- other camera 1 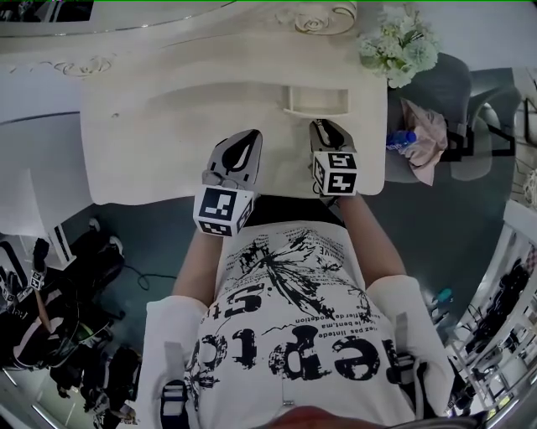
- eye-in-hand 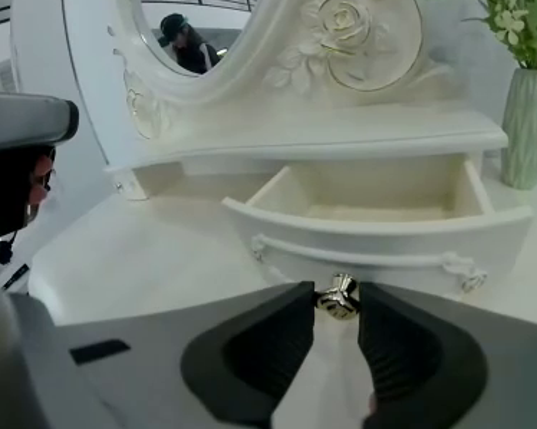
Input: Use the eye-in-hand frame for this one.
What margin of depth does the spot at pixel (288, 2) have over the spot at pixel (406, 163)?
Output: 1.9in.
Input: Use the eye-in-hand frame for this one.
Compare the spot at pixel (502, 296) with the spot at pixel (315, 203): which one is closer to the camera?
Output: The spot at pixel (502, 296).
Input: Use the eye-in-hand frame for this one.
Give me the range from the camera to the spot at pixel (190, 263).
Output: 10.1in.
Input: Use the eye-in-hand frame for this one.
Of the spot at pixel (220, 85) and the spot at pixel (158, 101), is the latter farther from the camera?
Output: Yes.
